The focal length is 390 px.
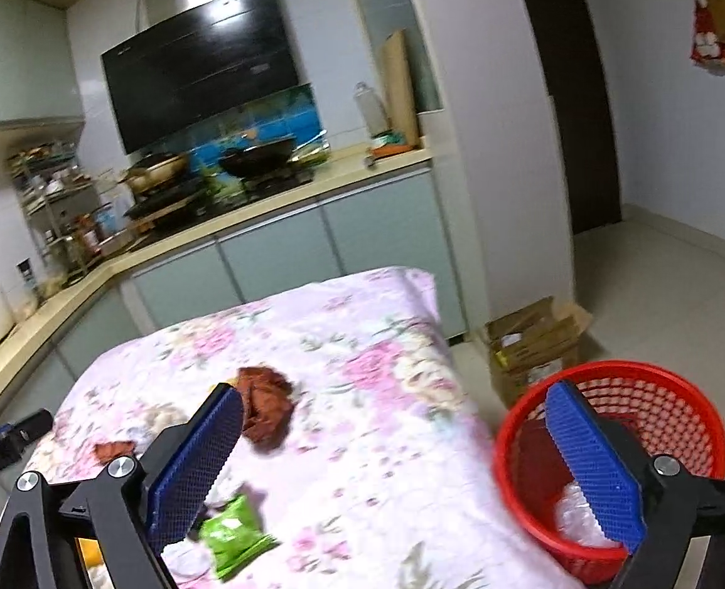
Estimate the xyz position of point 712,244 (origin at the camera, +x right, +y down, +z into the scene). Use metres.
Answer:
(1.791, -0.241, 1.370)

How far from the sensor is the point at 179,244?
3.910ft

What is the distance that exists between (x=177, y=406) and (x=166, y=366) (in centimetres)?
12.7

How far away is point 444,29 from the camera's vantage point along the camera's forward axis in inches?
31.24

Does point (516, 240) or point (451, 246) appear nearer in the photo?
point (516, 240)

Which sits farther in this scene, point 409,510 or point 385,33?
point 385,33

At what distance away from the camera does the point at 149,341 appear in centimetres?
64.6

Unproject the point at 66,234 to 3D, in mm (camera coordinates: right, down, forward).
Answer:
(-1199, -225, 1201)

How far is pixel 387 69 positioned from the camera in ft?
4.08

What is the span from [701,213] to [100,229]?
2.94 meters

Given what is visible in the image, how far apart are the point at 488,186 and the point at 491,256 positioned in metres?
0.20

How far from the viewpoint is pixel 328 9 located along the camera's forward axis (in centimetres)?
138.5

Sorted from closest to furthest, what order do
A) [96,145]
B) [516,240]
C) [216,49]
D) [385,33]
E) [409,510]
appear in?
1. [409,510]
2. [516,240]
3. [385,33]
4. [216,49]
5. [96,145]

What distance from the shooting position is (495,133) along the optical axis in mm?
918

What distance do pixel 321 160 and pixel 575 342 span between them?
1.28 m

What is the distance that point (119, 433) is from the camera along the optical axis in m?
0.43

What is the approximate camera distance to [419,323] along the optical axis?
48.1 centimetres
